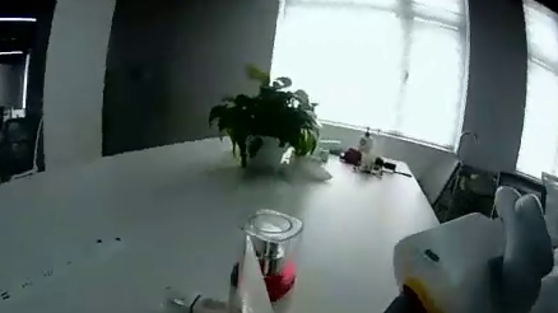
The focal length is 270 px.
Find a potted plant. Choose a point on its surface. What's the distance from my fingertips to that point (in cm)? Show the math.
Where the fingertips would meet: pixel (256, 298), depth ≈ 12.4 cm
Potted plant: pixel (269, 121), depth ≈ 86.1 cm
Forward = object depth - fingertip depth = 86.1 - 12.4 = 73.7 cm
Right of the fingertips ≈ 2.7 cm
Down from the fingertips ≈ -29.0 cm
Distance = sqrt(forward^2 + right^2 + down^2) = sqrt(73.7^2 + 2.7^2 + (-29.0)^2) = 79.2 cm
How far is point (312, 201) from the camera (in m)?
0.697
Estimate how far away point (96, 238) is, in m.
0.400
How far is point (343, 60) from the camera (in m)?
2.079
